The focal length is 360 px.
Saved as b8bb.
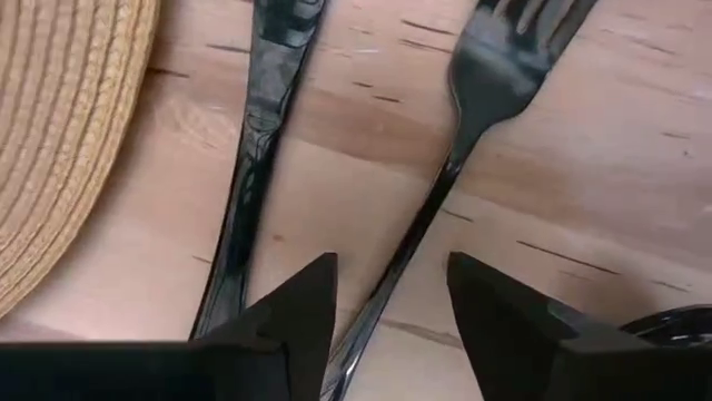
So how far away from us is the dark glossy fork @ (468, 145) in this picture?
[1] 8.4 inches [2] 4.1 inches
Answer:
[2]
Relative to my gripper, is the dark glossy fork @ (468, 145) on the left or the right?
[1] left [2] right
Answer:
[2]
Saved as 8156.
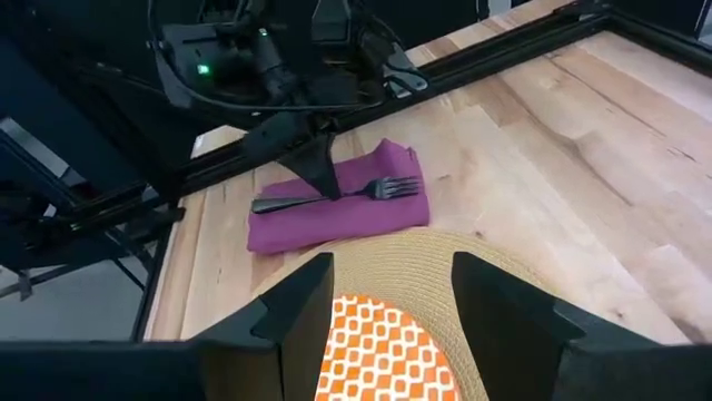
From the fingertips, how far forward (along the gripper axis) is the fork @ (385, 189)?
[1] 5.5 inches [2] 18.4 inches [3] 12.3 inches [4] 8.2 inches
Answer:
[3]
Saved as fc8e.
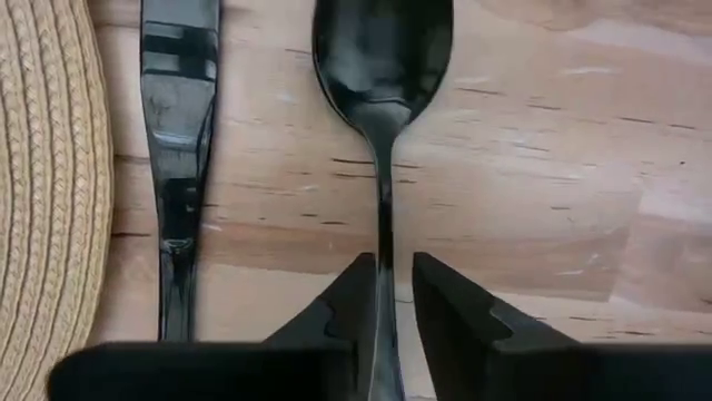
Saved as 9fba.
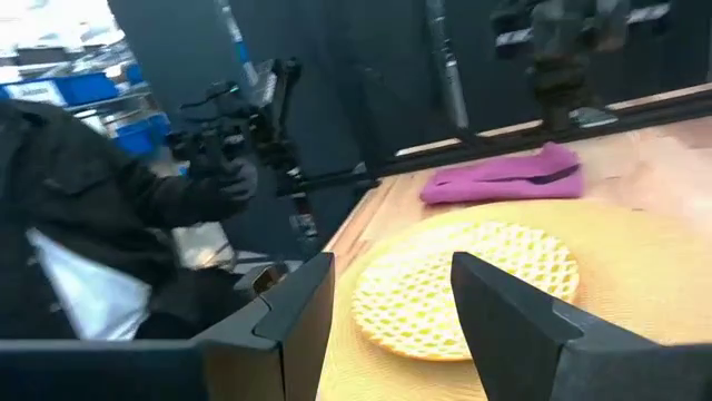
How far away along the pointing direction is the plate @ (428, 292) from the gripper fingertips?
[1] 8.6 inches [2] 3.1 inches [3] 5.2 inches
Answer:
[1]
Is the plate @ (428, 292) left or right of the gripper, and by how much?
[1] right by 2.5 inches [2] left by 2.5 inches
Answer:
[1]
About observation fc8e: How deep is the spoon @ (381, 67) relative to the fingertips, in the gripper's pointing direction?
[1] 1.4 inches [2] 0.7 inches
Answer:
[2]
